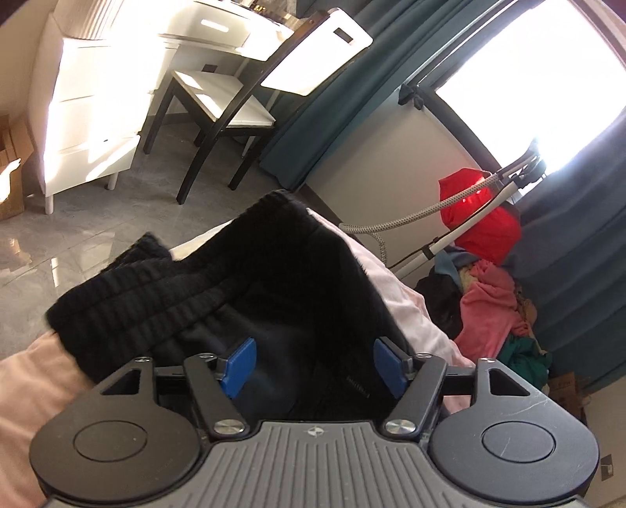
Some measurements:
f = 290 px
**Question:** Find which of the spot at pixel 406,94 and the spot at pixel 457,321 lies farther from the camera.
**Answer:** spot at pixel 406,94

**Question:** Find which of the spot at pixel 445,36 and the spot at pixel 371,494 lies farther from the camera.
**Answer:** spot at pixel 445,36

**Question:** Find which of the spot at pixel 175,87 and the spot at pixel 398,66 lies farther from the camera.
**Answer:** spot at pixel 398,66

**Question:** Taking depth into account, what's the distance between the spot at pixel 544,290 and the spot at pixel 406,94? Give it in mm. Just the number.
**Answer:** 1303

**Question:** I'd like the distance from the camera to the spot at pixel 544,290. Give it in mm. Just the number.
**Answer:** 1244

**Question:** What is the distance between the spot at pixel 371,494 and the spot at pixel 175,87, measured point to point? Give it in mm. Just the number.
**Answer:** 1297

